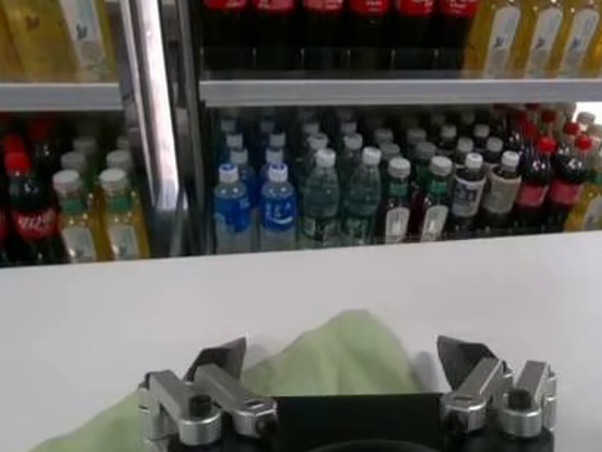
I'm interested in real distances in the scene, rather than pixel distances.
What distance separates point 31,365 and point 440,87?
0.72 metres

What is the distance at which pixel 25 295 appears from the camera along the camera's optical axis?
0.823 feet

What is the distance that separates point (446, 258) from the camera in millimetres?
287

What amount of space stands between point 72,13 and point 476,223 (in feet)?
2.47

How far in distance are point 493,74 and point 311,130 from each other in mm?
336

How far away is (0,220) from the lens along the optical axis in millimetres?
798

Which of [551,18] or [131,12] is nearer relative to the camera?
[131,12]

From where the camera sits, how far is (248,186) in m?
0.87

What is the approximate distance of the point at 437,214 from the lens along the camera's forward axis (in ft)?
2.99

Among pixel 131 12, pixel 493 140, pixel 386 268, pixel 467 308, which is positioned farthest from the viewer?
pixel 493 140

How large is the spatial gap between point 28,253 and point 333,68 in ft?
1.95

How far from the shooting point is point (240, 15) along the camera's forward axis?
71.5 centimetres

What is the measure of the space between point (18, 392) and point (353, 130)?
2.672 feet

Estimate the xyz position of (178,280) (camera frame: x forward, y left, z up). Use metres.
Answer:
(0.263, 0.064, -0.029)

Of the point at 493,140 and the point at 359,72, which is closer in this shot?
the point at 359,72

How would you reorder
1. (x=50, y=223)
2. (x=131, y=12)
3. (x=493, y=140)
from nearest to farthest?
(x=131, y=12) < (x=50, y=223) < (x=493, y=140)

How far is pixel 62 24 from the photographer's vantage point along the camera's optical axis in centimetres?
69.3

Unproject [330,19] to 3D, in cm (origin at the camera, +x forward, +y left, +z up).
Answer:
(73.4, -4.5, 30.5)

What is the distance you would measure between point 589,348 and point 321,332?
0.13 meters

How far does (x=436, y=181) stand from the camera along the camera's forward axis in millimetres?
884

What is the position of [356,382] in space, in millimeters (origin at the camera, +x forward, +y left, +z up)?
(212, -25, -69)

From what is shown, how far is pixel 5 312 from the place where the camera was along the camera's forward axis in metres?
0.24

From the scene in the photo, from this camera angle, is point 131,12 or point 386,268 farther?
point 131,12
